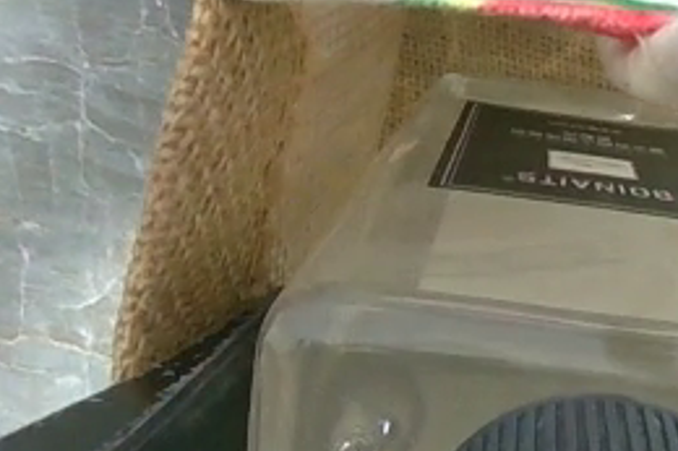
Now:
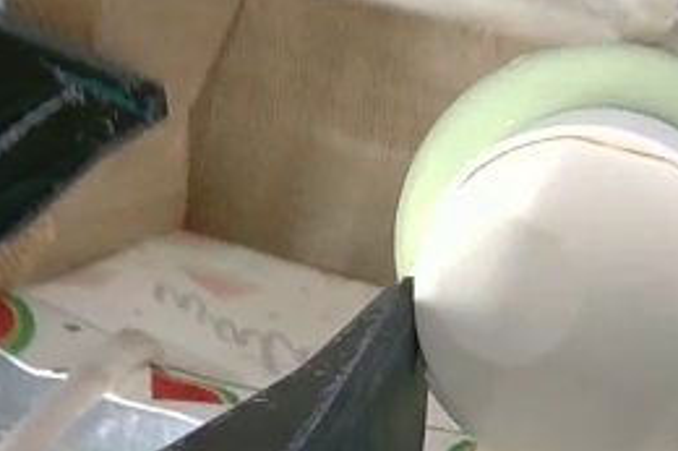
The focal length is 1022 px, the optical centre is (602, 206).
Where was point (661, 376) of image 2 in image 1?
moved
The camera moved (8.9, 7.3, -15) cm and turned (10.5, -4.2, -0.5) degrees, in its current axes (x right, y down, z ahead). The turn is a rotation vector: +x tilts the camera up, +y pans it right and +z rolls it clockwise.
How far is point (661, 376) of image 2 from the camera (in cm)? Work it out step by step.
Match in image 1: it moved, so can't triangulate
Estimated depth ≈ 13.7 cm
